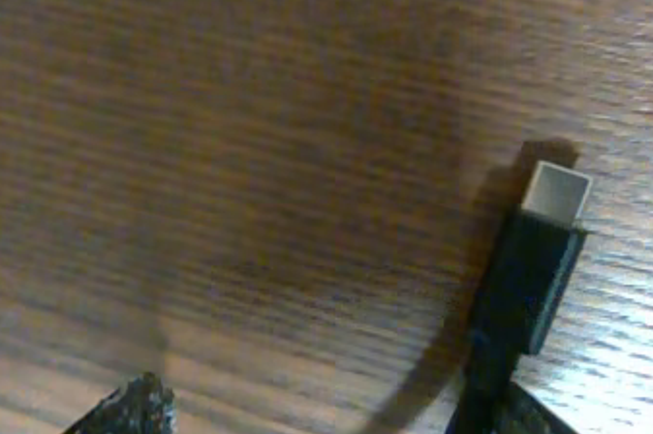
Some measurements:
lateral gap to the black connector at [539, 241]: Right: 0.029 meters.
